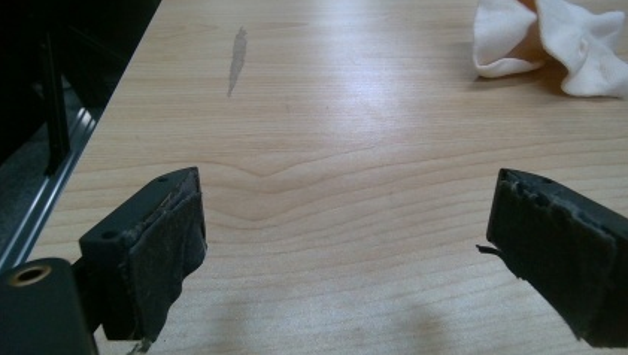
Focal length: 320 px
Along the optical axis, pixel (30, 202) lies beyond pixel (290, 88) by 70.3 centimetres.
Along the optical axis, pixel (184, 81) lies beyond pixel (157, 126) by 2.9 centimetres.
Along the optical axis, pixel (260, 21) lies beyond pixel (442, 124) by 8.1 centimetres.
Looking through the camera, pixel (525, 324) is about 11.0 centimetres away.
